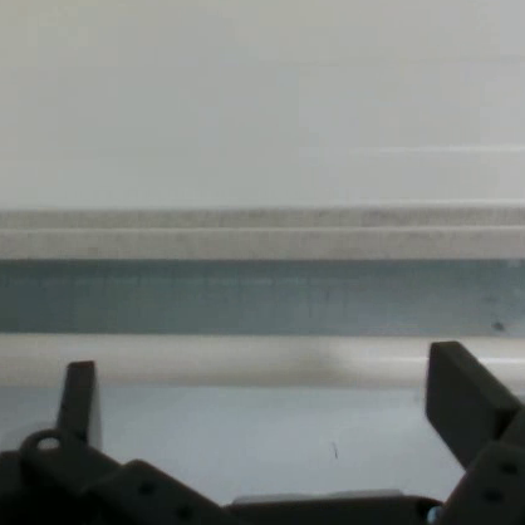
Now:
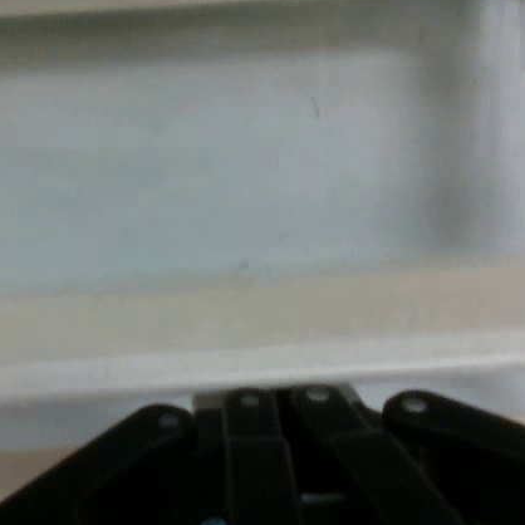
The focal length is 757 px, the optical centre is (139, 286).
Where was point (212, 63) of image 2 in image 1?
[264, 416]
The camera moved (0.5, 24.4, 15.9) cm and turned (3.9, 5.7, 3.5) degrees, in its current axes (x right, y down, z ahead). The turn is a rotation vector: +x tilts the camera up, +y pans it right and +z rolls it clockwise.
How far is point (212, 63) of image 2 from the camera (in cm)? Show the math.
Match in image 1: (264, 416)
Lens distortion: small
Corrected for the turn = (264, 416) rotated by (-3.9, -5.7, -3.5) degrees = (198, 462)
Shift in y = 462 − 63 = 399 px
Pixels from centre = 462 − 286 = 176 px
Depth = (focal length × move down − pixels from centre × move ahead) / shift = (757 × 24.4 − 176 × 15.9) / 399 = (18470.8 − 2798.4) / 399 = 15672.4 / 399 = 39.3 cm
